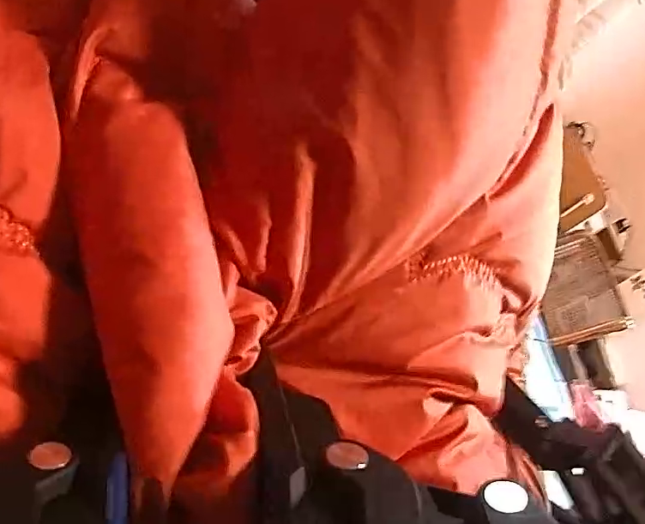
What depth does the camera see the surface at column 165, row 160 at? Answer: about 0.081 m
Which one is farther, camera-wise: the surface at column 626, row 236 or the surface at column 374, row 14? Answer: the surface at column 626, row 236
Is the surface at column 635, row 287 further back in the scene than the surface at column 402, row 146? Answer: yes
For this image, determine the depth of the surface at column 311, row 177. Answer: about 0.088 m
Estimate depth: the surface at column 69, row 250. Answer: about 0.084 m
